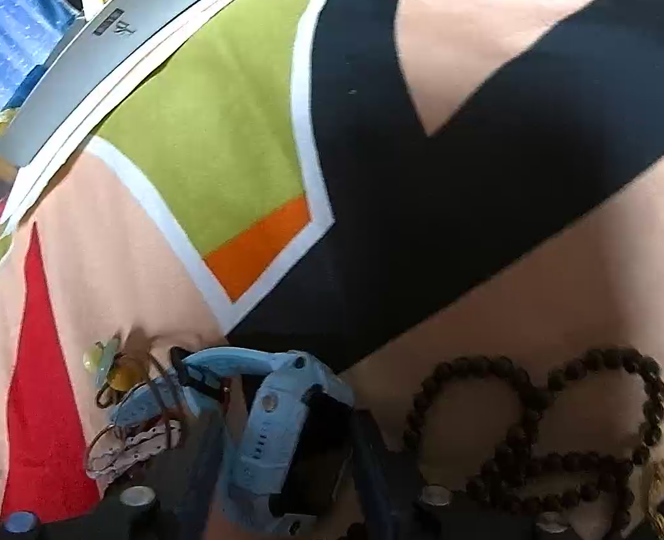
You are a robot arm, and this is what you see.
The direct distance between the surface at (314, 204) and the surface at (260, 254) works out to 27 mm.
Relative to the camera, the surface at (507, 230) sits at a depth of 95 mm.
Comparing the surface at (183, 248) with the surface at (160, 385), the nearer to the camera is the surface at (160, 385).
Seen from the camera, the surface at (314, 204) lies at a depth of 123 mm.
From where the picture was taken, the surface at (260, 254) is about 134 mm away.
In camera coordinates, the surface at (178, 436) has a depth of 125 mm.
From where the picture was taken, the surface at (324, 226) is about 122 mm away.
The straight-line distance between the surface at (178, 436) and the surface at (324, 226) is 88 mm.
